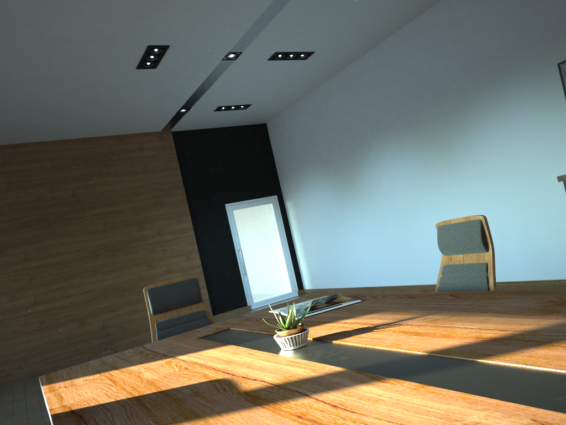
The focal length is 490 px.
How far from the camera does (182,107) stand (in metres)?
8.10

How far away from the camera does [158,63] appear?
610cm

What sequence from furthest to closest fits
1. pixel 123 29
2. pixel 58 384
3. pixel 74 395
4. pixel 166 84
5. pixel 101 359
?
pixel 166 84 → pixel 123 29 → pixel 101 359 → pixel 58 384 → pixel 74 395

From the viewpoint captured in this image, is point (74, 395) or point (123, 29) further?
point (123, 29)

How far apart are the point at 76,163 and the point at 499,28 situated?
266 inches

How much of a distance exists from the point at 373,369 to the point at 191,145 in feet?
28.3

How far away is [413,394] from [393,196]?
660 cm

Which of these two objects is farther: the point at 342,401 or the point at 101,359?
the point at 101,359

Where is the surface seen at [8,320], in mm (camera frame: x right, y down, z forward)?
(-4297, 1326, 7651)

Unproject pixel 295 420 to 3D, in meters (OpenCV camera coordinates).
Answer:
(0.03, 0.44, 1.17)

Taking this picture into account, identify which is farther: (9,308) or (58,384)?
(9,308)

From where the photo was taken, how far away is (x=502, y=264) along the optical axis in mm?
6116

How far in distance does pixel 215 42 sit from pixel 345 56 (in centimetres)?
233

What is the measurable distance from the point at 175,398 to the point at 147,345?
1352 mm

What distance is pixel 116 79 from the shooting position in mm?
6339

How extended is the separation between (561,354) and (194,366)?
134 centimetres

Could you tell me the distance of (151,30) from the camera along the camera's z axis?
5.24m

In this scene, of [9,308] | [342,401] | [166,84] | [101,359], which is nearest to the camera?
[342,401]

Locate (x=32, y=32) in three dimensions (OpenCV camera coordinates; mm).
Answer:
(-2425, -1960, 4738)

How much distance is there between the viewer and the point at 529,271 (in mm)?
5810

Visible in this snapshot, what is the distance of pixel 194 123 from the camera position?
30.2ft

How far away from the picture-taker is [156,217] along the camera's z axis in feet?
29.4

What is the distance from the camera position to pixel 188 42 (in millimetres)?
5735
